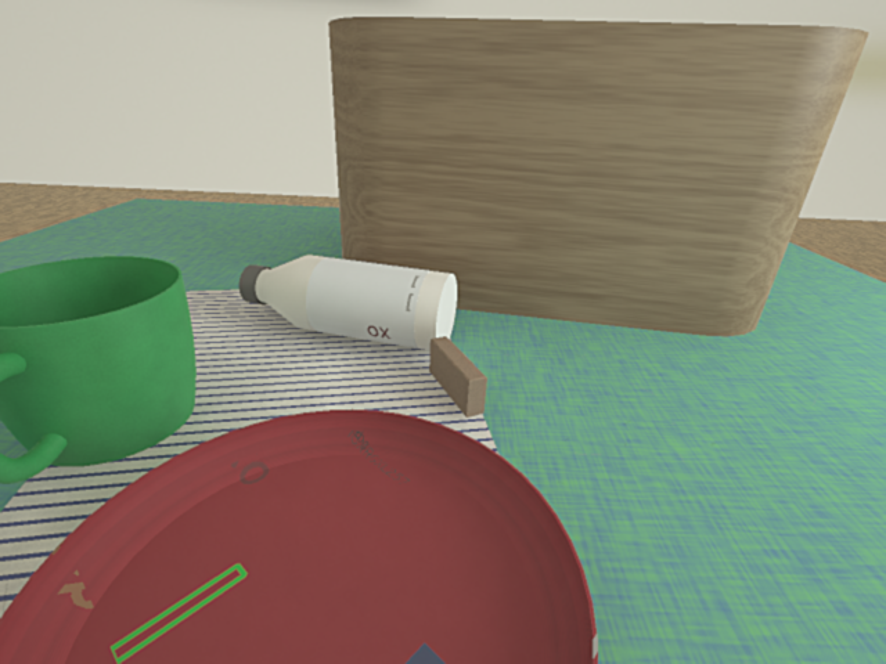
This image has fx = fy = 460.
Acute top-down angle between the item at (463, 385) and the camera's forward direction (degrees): 26°
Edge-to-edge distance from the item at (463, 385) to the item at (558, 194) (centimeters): 10.2 centimeters
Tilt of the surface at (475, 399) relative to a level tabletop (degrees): 90°
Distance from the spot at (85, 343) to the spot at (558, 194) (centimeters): 30.3 centimeters
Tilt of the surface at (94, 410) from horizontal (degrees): 84°
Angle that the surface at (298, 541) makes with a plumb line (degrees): 90°
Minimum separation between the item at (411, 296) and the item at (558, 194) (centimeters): 3.7 centimeters
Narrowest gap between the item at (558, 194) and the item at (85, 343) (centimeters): 16.7 centimeters
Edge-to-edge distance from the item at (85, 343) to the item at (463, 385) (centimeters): 13.6 centimeters
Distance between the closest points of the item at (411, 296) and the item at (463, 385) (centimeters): 0.6 centimeters
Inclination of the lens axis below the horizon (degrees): 27°
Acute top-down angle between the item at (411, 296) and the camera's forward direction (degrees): 76°
